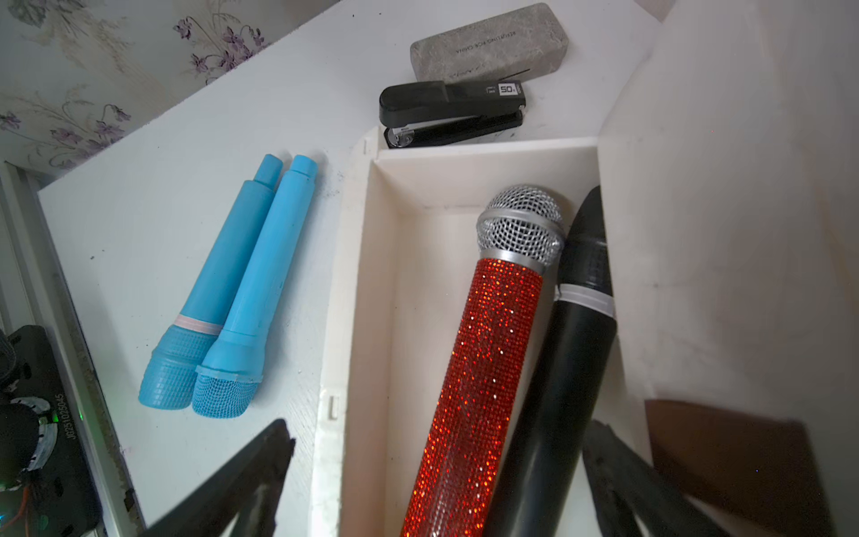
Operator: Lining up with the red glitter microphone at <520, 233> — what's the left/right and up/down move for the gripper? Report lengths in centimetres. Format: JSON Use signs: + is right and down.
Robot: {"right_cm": 4.7, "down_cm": -2.9}
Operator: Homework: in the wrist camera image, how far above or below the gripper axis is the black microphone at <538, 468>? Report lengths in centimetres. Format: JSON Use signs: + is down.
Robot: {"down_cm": 5.6}
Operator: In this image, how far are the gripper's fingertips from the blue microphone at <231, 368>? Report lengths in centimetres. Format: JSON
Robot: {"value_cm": 22.0}
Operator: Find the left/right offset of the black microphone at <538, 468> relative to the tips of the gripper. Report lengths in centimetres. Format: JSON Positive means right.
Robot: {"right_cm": 5.0}
